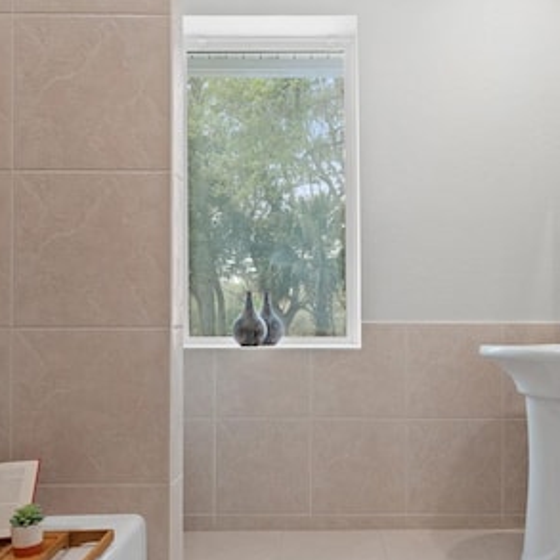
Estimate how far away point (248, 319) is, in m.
3.250
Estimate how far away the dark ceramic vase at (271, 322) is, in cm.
329.5
